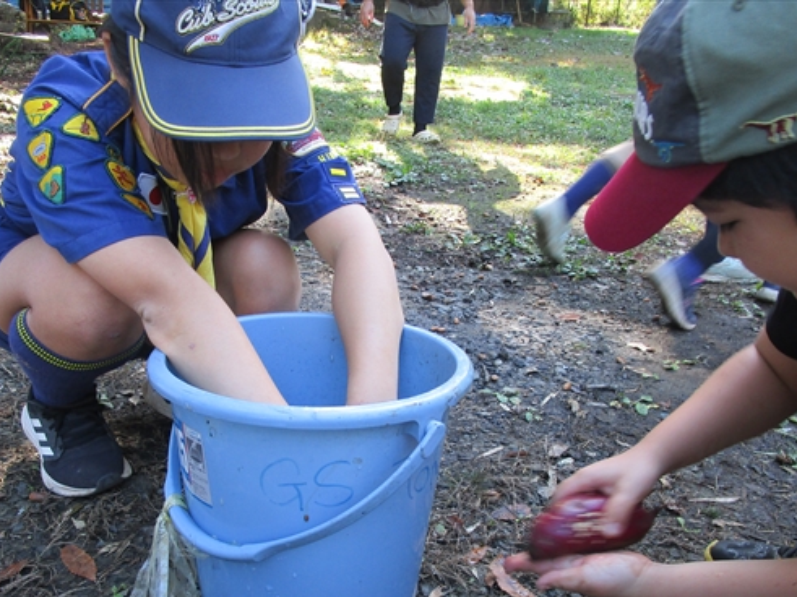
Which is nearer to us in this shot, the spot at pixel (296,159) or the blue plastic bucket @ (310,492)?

The blue plastic bucket @ (310,492) sits closer.

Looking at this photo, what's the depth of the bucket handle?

The camera is 101.8 cm from the bucket handle.

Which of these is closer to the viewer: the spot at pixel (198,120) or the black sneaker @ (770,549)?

The spot at pixel (198,120) is closest.

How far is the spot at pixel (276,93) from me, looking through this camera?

Maybe 107.3 cm.

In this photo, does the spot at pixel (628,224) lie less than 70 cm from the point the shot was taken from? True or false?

False

